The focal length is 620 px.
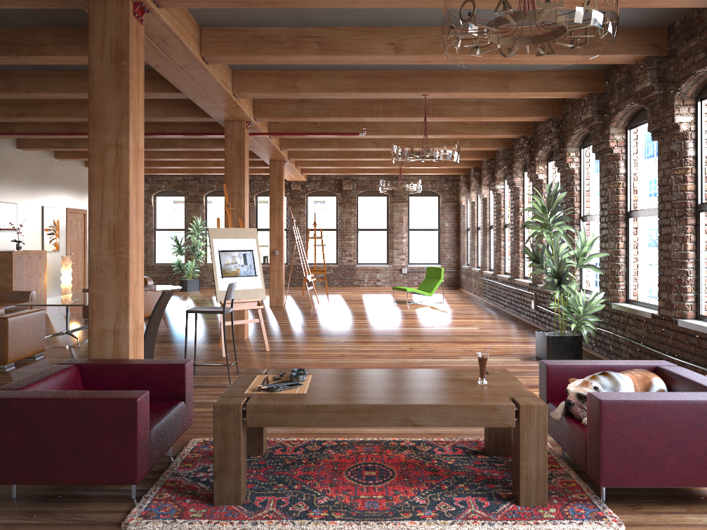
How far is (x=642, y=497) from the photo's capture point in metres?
3.46

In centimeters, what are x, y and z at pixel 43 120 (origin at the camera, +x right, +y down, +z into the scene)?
(-444, -207, 884)

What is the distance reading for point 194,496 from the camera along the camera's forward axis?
3.43 m

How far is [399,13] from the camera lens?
5.35 m

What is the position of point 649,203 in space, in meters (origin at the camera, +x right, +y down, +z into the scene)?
(3.16, -0.66, 6.59)

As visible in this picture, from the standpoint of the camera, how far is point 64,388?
3.86 metres

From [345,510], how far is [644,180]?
5183 mm

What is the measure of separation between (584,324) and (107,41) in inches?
251

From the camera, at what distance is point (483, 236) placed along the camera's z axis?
14538 millimetres

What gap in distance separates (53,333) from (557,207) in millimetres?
7473

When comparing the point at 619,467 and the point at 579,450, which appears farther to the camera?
the point at 579,450

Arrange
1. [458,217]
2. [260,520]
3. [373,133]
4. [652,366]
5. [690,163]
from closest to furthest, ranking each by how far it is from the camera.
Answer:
1. [260,520]
2. [652,366]
3. [690,163]
4. [373,133]
5. [458,217]

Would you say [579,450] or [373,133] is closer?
[579,450]

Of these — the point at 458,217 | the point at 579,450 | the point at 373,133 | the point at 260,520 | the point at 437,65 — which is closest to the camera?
the point at 260,520

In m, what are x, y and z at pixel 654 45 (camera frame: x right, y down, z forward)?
(2.79, -2.04, 5.67)

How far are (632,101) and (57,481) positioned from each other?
6.14 m

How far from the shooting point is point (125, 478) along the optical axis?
3.24 meters

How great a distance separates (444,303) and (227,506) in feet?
35.6

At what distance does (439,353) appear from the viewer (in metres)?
7.77

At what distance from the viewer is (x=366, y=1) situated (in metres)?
4.39

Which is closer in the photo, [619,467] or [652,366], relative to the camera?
[619,467]

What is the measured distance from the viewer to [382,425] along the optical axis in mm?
3289

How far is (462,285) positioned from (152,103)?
36.0 ft
